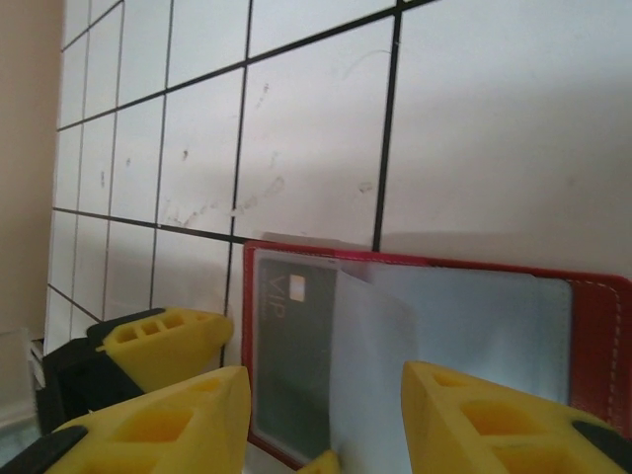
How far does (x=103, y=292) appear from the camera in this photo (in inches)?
14.48

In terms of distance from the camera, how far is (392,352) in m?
0.140

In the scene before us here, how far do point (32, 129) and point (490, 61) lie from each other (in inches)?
23.83

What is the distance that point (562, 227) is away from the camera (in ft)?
0.366

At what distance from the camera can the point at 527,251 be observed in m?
0.118

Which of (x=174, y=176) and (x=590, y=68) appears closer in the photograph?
(x=590, y=68)

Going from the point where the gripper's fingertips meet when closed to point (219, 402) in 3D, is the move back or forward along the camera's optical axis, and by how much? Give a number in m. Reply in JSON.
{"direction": "back", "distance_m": 0.021}

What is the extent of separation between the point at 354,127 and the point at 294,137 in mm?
37

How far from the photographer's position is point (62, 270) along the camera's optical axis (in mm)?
465

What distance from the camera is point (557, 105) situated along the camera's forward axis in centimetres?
11.3

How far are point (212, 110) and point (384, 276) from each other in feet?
0.526

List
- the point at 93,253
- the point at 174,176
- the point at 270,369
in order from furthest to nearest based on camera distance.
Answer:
the point at 93,253 > the point at 174,176 > the point at 270,369

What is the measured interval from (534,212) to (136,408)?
0.116m

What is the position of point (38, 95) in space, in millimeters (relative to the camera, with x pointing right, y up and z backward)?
(-379, 199, -527)

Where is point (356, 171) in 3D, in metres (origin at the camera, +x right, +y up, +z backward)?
(0.017, 0.029, -0.163)

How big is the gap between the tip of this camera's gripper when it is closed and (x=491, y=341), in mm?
61

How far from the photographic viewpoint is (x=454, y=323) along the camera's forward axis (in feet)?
0.431

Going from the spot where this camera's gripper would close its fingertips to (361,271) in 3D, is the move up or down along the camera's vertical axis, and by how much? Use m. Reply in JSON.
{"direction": "up", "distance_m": 0.022}

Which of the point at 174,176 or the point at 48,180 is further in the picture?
the point at 48,180

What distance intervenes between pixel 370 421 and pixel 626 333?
0.085 metres

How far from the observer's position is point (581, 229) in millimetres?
108

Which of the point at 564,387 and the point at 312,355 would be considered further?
the point at 312,355

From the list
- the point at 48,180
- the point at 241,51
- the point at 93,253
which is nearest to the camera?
the point at 241,51

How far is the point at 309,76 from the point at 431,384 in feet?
0.504

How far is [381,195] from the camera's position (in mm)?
155

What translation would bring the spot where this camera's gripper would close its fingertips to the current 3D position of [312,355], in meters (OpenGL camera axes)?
(-0.003, -0.015, -0.076)

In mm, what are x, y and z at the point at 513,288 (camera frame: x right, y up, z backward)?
(60, -15, -118)
